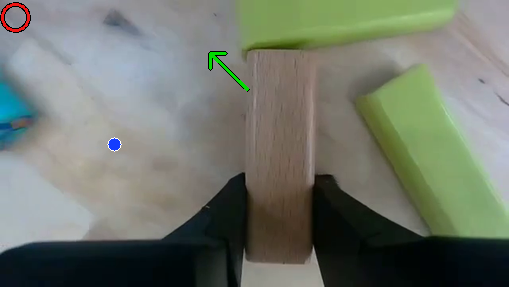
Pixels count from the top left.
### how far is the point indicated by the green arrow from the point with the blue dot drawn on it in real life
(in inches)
Approximately 2.1 inches

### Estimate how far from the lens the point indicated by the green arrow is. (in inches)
Approximately 4.0 inches

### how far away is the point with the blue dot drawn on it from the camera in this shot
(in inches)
Approximately 4.2 inches

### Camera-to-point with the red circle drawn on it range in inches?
Approximately 4.1 inches

